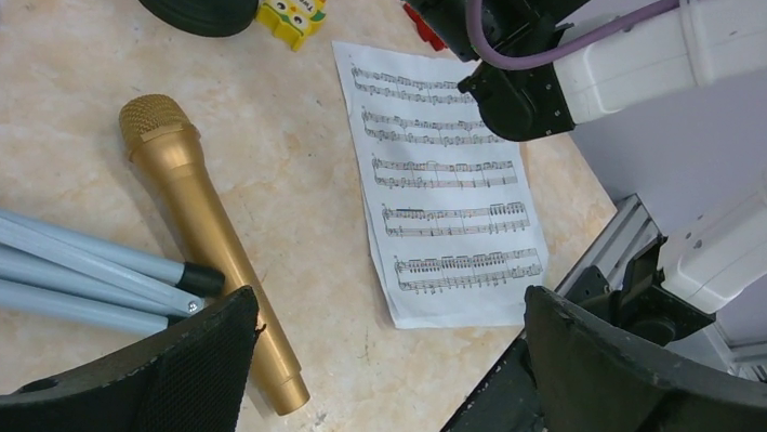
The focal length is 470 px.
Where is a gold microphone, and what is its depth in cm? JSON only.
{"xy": [159, 131], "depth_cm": 30.0}
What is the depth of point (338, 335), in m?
0.373
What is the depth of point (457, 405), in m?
0.412
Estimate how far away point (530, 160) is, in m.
0.610
